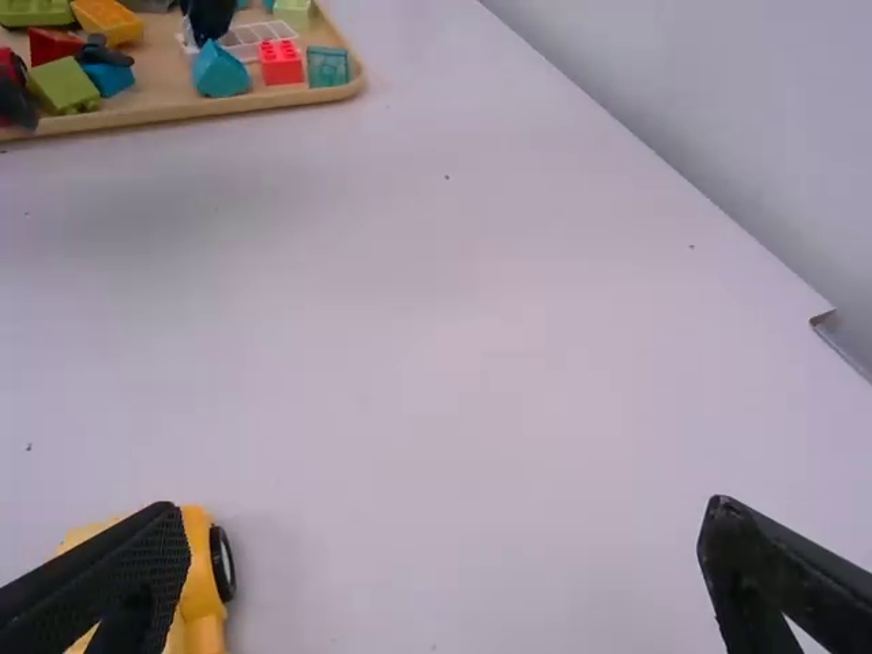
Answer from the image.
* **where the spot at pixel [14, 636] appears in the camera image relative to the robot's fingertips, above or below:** below
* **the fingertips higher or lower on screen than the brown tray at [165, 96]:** lower
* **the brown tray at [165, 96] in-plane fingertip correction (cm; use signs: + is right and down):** (-21.5, -5.9)
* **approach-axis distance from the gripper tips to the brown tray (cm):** 38.1
